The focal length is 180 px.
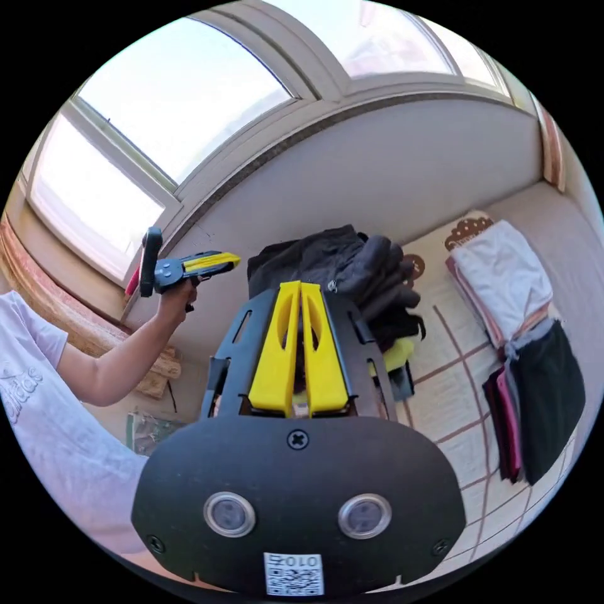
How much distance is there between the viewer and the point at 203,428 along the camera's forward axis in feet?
0.151

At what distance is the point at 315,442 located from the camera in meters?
0.045

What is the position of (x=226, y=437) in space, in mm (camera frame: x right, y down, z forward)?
(-25, 42, 45)

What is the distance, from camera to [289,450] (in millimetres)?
43

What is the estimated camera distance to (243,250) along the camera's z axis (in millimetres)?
678

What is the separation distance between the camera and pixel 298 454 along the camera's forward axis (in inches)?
1.66

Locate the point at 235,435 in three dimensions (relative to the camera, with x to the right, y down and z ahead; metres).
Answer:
(-0.021, 0.041, 0.045)

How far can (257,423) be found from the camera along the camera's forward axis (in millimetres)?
49

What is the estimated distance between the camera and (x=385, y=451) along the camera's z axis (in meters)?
0.041

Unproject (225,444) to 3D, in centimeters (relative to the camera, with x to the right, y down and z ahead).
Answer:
(-2.4, 4.4, 4.3)

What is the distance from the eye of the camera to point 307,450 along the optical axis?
43mm

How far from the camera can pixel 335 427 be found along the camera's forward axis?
0.048 m
